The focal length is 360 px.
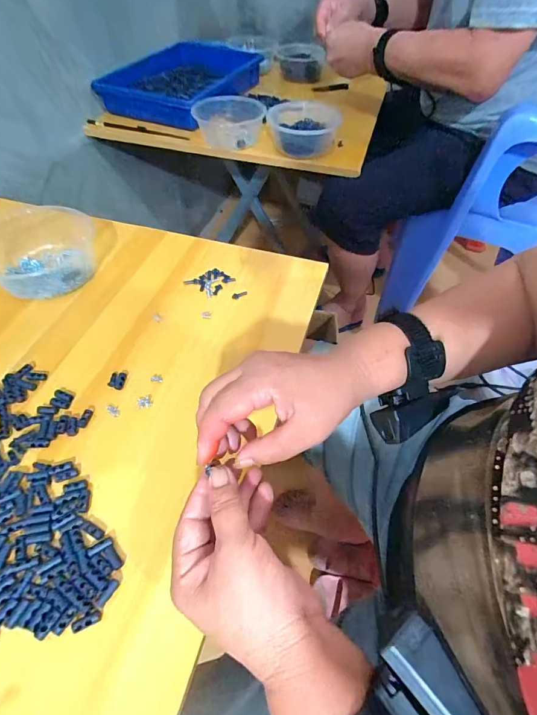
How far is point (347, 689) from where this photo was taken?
177 millimetres

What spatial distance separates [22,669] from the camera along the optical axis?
0.823 feet

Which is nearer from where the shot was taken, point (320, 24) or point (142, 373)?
point (142, 373)

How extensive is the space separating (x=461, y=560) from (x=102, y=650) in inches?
9.78

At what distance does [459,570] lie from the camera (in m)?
0.208

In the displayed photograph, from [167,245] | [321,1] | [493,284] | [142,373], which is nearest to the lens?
[493,284]

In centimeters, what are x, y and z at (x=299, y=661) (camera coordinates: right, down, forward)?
(1.7, 15.5, 18.2)

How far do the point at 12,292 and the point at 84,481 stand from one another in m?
0.263

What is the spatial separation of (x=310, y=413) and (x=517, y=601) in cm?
14.4

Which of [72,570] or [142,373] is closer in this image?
[72,570]

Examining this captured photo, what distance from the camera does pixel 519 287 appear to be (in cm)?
27.0

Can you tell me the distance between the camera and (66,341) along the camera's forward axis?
42.2cm

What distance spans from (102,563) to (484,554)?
0.270m

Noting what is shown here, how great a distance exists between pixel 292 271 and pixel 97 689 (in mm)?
445

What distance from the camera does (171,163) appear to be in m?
0.979

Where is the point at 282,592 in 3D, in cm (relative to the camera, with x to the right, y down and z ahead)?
(0.9, 13.1, 20.0)

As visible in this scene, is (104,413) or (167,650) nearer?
(167,650)

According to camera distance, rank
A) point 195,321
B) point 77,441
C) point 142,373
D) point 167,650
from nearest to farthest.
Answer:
1. point 167,650
2. point 77,441
3. point 142,373
4. point 195,321

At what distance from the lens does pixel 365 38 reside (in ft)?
1.940

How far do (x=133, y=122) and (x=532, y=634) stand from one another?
2.934 feet

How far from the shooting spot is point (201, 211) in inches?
46.55

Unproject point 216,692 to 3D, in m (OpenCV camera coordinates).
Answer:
(-0.038, 0.252, 0.274)

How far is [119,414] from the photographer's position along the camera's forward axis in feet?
1.207
